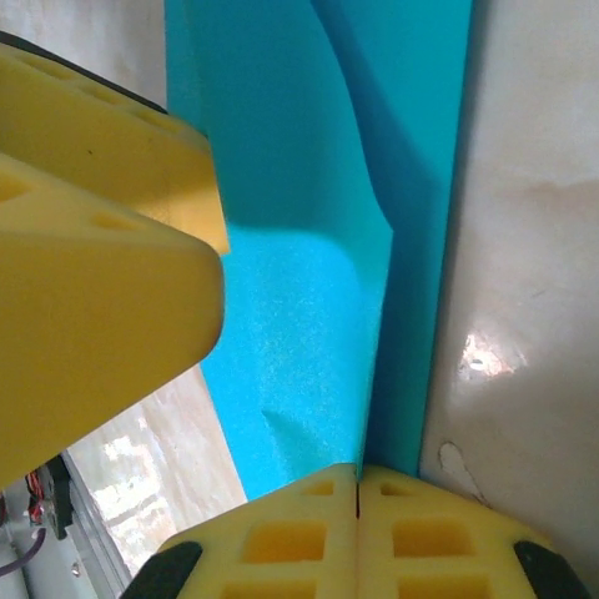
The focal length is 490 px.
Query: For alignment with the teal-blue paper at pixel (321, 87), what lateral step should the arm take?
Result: 0.2 inches left
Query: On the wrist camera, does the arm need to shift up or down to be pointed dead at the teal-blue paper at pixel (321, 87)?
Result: up
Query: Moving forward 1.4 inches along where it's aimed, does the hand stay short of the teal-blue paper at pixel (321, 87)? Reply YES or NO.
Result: NO
